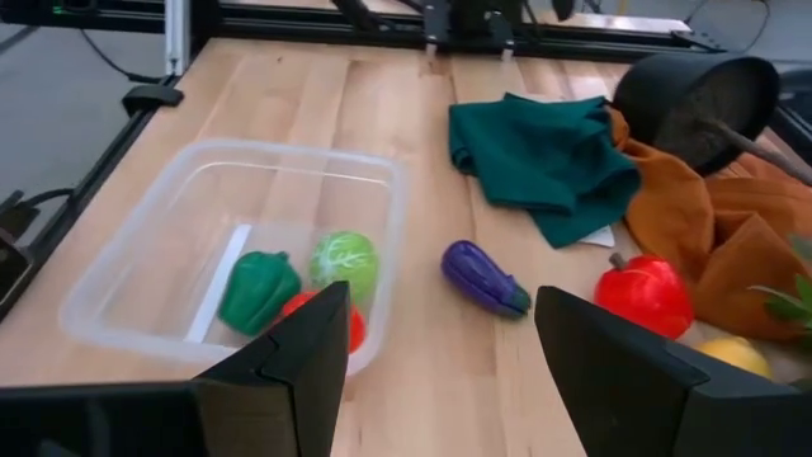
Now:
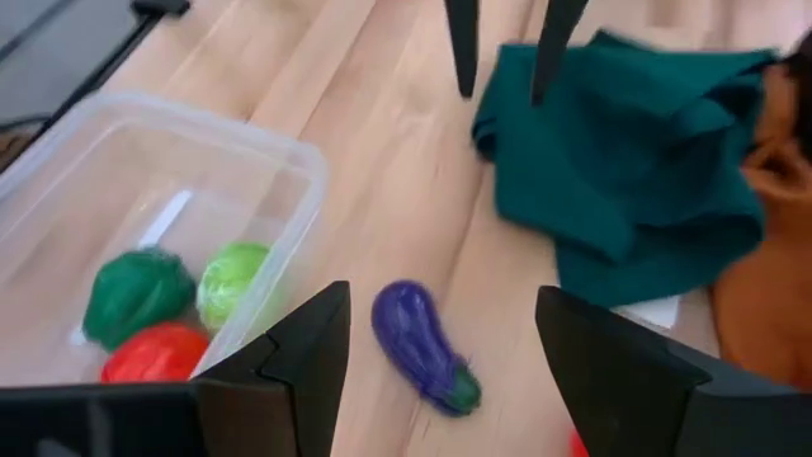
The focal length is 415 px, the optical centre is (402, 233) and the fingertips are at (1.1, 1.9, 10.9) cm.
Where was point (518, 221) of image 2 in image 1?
[502, 204]
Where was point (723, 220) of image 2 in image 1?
[621, 175]
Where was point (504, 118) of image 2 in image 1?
[474, 146]
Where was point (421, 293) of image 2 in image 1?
[473, 246]
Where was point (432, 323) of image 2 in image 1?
[488, 260]
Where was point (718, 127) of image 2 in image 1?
[599, 130]
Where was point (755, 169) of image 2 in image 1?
[620, 152]
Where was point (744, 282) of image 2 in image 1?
[639, 210]
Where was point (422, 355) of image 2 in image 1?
[490, 281]
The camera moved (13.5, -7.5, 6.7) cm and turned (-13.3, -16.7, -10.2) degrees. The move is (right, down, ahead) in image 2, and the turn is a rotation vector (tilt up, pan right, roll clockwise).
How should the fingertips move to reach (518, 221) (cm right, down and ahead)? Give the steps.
In image 1: (502, 204)
Lens distortion: small
Corrected for the turn = (502, 204) rotated by (13.3, 16.7, 10.2) degrees = (666, 127)
Parallax in x = 666 - 518 = 148 px
Pixels from centre = 666 - 402 = 264 px
Depth = (focal length * move right - pixels from centre * move ahead) / parallax = (415 * 13.5 - 264 * 6.7) / 148 = (5602.5 - 1768.8) / 148 = 3833.7 / 148 = 25.9 cm
Right of the camera = (x - centre x) * depth / focal length = (518 - 402) * 25.9 / 415 = 7.2 cm
Down from the camera = (y - centre y) * depth / focal length = (221 - 233) * 25.9 / 415 = -0.7 cm
Offset = (right, down, depth) - fingertips = (7.2, -0.7, 25.9) - (1.1, 1.9, 10.9) = (6.1, -2.6, 15.0) cm
Is that point where the fingertips would close? no
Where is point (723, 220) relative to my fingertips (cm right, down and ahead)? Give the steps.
In image 1: (621, 175)
Lens distortion: small
Corrected for the turn = (621, 175) rotated by (13.3, 16.7, 10.2) degrees = (851, 110)
Parallax in x = 851 - 723 = 128 px
Pixels from centre = 851 - 402 = 449 px
Depth = (focal length * move right - pixels from centre * move ahead) / parallax = (415 * 13.5 - 449 * 6.7) / 128 = (5602.5 - 3008.3) / 128 = 2594.2 / 128 = 20.3 cm
Right of the camera: about 16.0 cm
Down from the camera: about -0.7 cm
Offset = (right, down, depth) - fingertips = (16.0, -0.7, 20.3) - (1.1, 1.9, 10.9) = (14.9, -2.6, 9.4) cm
Is that point where the fingertips would close? no
